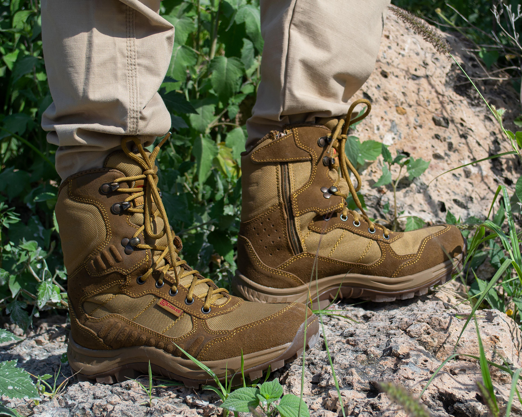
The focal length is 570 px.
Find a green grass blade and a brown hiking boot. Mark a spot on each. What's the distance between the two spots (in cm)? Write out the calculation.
Green grass blade: at (486, 372), depth: about 54.8 cm
Brown hiking boot: at (156, 289), depth: about 68.9 cm
Gap across the image: about 34.9 cm
Depth gap = 68.9 - 54.8 = 14.1 cm
Straight-line distance = sqrt(gap across the image^2 + depth gap^2) = sqrt(34.9^2 + 14.1^2) = 37.6 cm
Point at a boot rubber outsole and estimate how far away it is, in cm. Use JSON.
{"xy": [182, 366], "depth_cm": 67.5}
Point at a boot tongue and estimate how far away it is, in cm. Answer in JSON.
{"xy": [157, 221], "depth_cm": 69.8}
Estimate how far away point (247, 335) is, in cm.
67.8
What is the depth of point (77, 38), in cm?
60.9
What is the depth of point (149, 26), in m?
0.637
